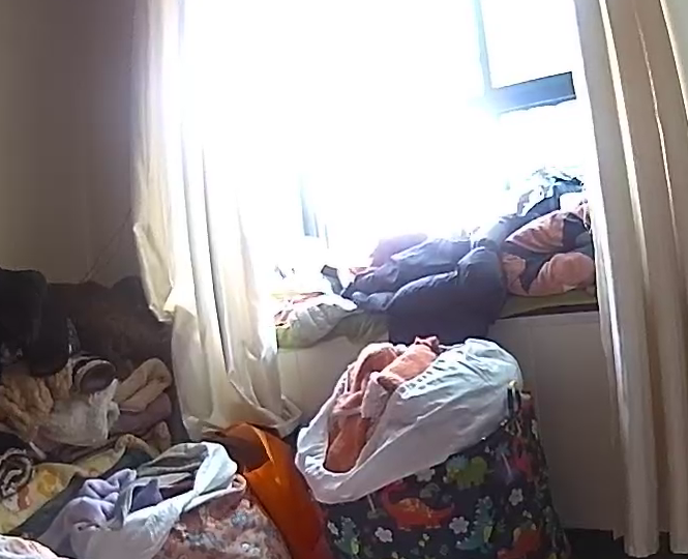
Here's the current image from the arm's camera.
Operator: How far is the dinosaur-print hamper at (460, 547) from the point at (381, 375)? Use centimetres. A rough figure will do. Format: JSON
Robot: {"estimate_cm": 37}
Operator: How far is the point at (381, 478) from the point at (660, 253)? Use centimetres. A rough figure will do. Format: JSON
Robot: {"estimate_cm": 70}
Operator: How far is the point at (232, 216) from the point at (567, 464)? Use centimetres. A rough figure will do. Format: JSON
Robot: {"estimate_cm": 120}
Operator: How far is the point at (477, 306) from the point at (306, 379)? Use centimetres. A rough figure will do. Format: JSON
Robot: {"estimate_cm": 66}
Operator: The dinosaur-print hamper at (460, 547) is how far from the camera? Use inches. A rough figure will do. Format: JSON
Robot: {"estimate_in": 44}
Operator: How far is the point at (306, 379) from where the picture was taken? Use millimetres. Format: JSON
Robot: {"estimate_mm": 1941}
